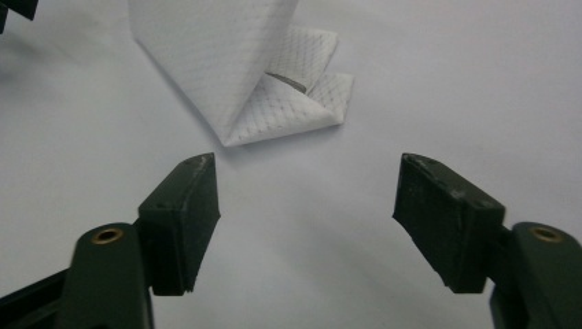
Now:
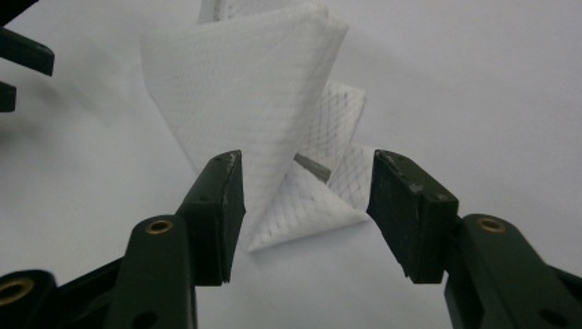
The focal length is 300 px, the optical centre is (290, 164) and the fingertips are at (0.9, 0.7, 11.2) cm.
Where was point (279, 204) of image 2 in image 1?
[257, 106]
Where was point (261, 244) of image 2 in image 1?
[239, 140]
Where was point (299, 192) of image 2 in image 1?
[277, 96]
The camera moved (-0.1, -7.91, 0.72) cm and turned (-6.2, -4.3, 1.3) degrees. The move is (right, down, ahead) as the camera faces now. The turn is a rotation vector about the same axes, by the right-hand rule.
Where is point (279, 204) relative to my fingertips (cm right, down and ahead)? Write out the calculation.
Match in image 1: (257, 106)
Lens distortion: small
With the camera's turn undone = (257, 106) rotated by (6.2, 4.3, -1.3) degrees = (277, 72)
Disparity in y = 72 - 204 = -132 px
Pixels from centre = 72 - 164 = -92 px
Depth = (focal length · move down - pixels from centre · move ahead) / disparity = (300 · (-7.91) - (-92) · 0.72) / (-132) = (-2373 - (-66.24)) / (-132) = -2306.76 / (-132) = 17.5 cm
Right of the camera = (x - centre x) · depth / focal length = (279 - 290) · 17.5 / 300 = -0.6 cm
Down from the camera = (y - centre y) · depth / focal length = (204 - 164) · 17.5 / 300 = 2.3 cm
From the fingertips = (right, down, depth) - fingertips = (-0.6, 2.3, 17.5) - (0.9, 0.7, 11.2) = (-1.5, 1.6, 6.3) cm
Between the fingers? no
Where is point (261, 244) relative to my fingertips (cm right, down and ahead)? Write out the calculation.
Match in image 1: (239, 140)
Lens distortion: small
With the camera's turn undone = (239, 140) rotated by (6.2, 4.3, -1.3) degrees = (260, 108)
Disparity in y = 108 - 244 = -136 px
Pixels from centre = 108 - 164 = -56 px
Depth = (focal length · move down - pixels from centre · move ahead) / disparity = (300 · (-7.91) - (-56) · 0.72) / (-136) = (-2373 - (-40.32)) / (-136) = -2332.68 / (-136) = 17.2 cm
Right of the camera = (x - centre x) · depth / focal length = (261 - 290) · 17.2 / 300 = -1.7 cm
Down from the camera = (y - centre y) · depth / focal length = (244 - 164) · 17.2 / 300 = 4.6 cm
From the fingertips = (right, down, depth) - fingertips = (-1.7, 4.6, 17.2) - (0.9, 0.7, 11.2) = (-2.6, 3.9, 6.0) cm
Between the fingers? no
